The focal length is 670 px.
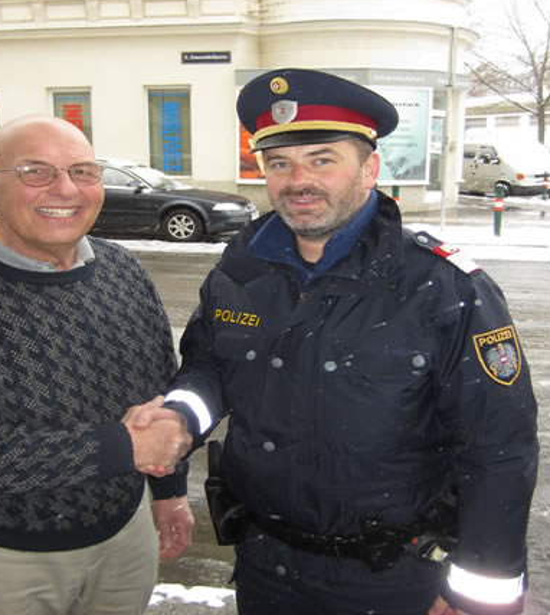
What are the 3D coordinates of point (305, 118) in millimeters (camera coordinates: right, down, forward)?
(88, -535, 1851)

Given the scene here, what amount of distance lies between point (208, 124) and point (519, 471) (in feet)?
51.4

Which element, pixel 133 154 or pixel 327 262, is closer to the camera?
pixel 327 262

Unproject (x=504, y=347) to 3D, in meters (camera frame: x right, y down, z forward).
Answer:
(0.57, 0.10, 1.65)

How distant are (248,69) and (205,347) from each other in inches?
589

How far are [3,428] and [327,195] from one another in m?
0.99

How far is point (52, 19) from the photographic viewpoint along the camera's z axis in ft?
53.7

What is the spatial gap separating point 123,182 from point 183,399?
36.8 ft

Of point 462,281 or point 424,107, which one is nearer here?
point 462,281

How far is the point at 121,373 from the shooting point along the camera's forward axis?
1.85 metres

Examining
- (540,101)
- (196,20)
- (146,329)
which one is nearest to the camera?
(146,329)

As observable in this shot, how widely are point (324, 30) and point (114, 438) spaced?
1528 centimetres

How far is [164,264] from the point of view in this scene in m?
10.1

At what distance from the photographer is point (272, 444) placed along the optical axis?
5.87ft

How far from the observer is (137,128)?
16638mm

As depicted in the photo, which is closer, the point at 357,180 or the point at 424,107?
the point at 357,180

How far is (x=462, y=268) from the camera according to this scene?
1.70m

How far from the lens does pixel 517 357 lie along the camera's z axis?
1.66 meters

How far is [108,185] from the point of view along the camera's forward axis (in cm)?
1243

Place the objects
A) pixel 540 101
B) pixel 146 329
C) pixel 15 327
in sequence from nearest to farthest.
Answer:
pixel 15 327 → pixel 146 329 → pixel 540 101

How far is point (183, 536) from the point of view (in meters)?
2.28

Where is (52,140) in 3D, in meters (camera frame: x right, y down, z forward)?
(-0.60, -0.45, 1.76)

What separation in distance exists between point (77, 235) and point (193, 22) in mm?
15345
